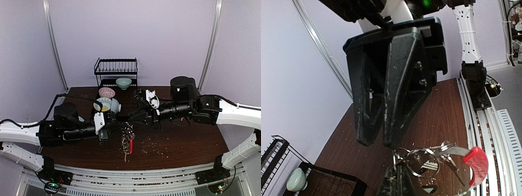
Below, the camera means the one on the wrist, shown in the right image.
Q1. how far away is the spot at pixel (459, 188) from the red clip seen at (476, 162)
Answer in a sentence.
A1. Taking depth into account, the red clip seen at (476, 162) and the spot at pixel (459, 188) are 25.9 cm apart.

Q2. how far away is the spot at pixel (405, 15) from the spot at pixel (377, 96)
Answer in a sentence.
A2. Taking depth into account, the spot at pixel (377, 96) and the spot at pixel (405, 15) are 8.2 cm apart.

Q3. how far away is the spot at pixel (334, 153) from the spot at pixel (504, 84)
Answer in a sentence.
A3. Taking depth into account, the spot at pixel (504, 84) and the spot at pixel (334, 153) are 82.7 cm apart.

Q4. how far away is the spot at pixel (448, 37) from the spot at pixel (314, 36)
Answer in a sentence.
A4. Taking depth into account, the spot at pixel (314, 36) and the spot at pixel (448, 37) are 78.9 cm apart.

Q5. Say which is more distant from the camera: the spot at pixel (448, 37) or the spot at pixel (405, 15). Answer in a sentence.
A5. Between the spot at pixel (448, 37) and the spot at pixel (405, 15), the greater distance from the camera belongs to the spot at pixel (448, 37).

